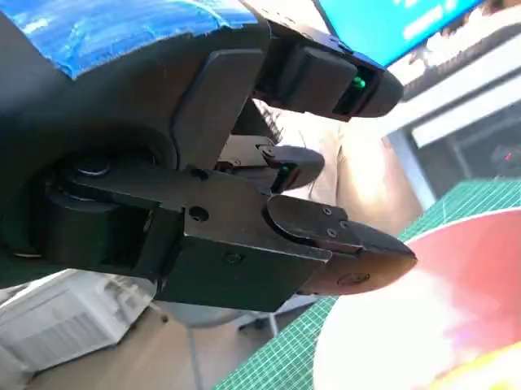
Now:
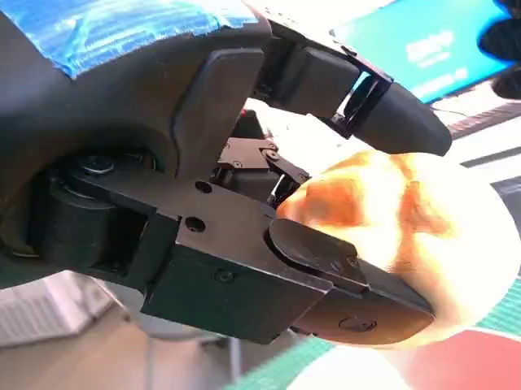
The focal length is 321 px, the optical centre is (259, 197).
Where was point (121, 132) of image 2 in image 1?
on the gripper
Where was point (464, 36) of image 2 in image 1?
out of view
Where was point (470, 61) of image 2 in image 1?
out of view
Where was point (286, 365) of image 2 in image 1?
[325, 307]
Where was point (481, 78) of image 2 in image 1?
[471, 4]
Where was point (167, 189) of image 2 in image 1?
on the gripper
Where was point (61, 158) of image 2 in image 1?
on the gripper
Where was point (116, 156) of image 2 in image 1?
on the gripper
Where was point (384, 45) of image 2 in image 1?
out of view
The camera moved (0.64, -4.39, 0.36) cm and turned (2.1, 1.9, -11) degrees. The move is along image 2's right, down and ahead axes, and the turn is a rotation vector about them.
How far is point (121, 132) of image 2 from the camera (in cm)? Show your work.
Same point in image 1: it moves with the camera, so can't triangulate
Depth by eye ≈ 6.0 cm
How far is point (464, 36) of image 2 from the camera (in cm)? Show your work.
Same point in image 1: out of view, so can't triangulate
Depth by eye ≈ 101.3 cm
